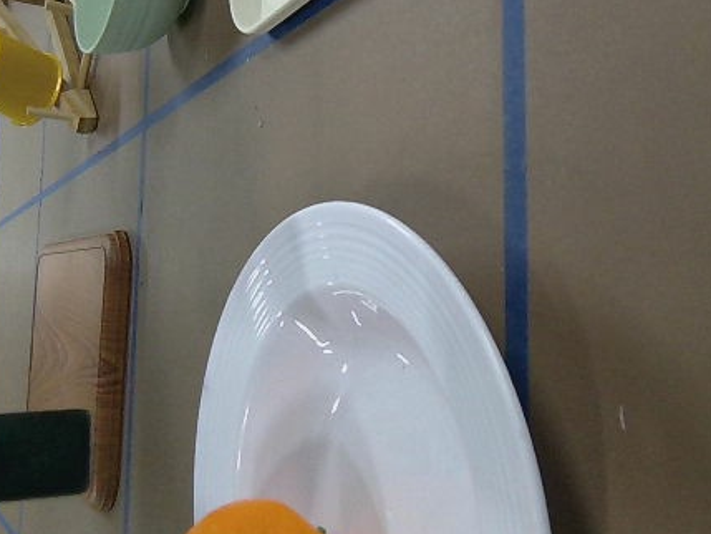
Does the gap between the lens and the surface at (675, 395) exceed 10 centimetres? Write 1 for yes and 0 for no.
1
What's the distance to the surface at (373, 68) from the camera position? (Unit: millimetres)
317 millimetres from the camera.
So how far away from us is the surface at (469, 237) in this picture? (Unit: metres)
0.260 metres, roughly.
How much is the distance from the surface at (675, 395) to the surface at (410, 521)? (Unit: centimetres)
It comes to 11.2 centimetres.
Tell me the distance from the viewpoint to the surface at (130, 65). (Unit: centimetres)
I'd say 62.7 centimetres.
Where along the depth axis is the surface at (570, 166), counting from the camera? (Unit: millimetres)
Around 223 millimetres.
